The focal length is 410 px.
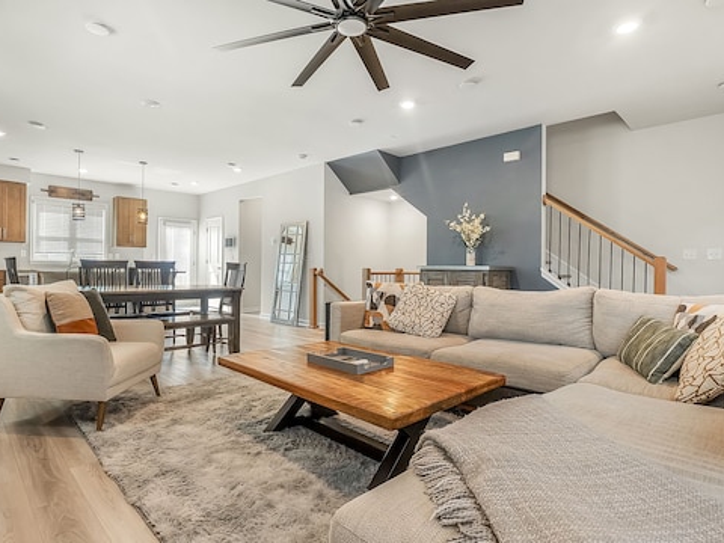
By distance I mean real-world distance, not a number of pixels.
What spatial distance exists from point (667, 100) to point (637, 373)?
3514 millimetres

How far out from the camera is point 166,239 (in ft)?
30.7

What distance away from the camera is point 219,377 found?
359 cm

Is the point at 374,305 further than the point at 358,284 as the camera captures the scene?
No

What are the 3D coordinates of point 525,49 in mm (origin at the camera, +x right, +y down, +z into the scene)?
(1267, -1738, 3289)

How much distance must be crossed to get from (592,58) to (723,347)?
2.66 meters

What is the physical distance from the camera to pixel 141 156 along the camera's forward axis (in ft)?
20.8

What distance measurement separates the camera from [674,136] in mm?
5043

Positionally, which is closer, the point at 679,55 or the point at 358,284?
the point at 679,55

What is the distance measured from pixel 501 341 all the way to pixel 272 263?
559cm

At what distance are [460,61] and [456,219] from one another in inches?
135

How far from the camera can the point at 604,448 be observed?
1198mm

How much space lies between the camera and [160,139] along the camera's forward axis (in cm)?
550

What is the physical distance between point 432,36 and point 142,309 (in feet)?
15.1

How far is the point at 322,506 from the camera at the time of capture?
1.69m

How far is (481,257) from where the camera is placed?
5.75 m

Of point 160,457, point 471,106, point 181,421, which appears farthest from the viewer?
point 471,106

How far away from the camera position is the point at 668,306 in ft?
8.41

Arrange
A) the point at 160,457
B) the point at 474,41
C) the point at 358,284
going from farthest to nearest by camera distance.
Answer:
the point at 358,284
the point at 474,41
the point at 160,457

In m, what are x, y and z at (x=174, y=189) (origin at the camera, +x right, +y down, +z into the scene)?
(-4.28, -1.87, 9.14)

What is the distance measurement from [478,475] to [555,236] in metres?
5.37

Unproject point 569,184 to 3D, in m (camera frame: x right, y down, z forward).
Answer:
(2.78, -1.17, 5.72)

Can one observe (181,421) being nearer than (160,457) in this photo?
No
